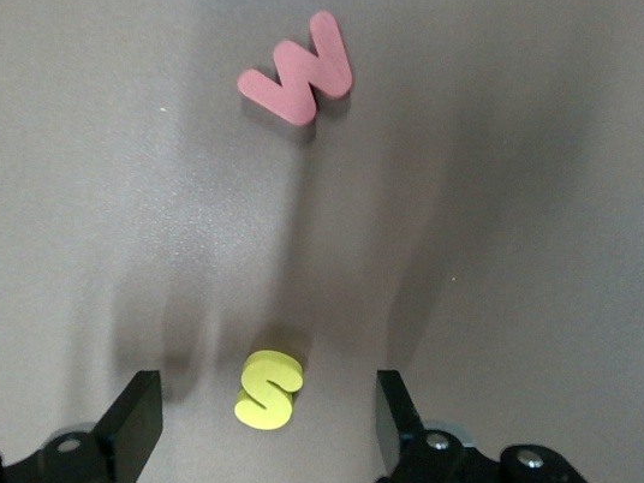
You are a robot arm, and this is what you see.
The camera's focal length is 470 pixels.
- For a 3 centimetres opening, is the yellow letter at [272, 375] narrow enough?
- Yes.
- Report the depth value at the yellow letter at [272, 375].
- 155 millimetres.
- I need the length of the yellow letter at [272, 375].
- 27 millimetres.
